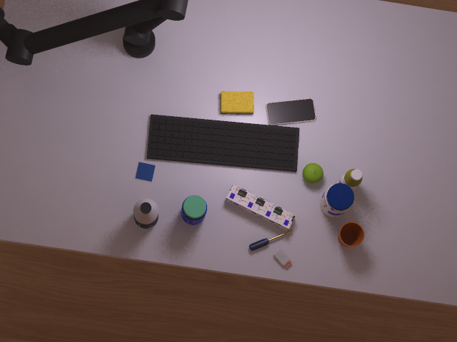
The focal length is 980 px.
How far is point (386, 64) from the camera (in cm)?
293.7
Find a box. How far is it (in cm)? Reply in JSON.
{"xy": [260, 207], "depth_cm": 278.0}
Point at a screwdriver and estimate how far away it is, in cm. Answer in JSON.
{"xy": [265, 241], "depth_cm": 278.2}
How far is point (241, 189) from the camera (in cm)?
278.7
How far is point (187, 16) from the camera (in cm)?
292.2
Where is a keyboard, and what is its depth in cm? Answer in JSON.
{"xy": [223, 142], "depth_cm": 283.4}
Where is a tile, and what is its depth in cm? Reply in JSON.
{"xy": [145, 172], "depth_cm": 281.4}
